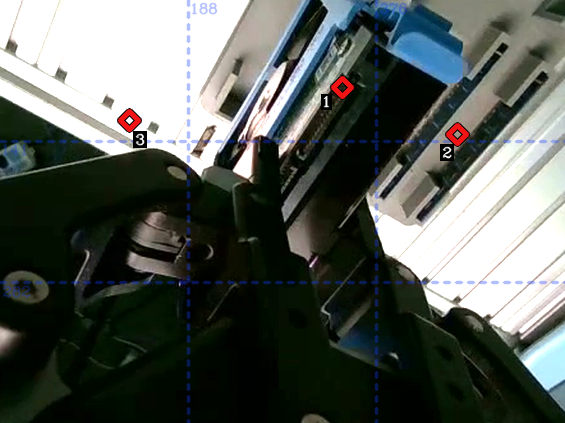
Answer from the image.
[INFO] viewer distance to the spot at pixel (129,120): 400 mm
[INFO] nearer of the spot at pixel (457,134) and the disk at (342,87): The disk at (342,87)
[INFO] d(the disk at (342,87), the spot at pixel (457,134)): 295 mm
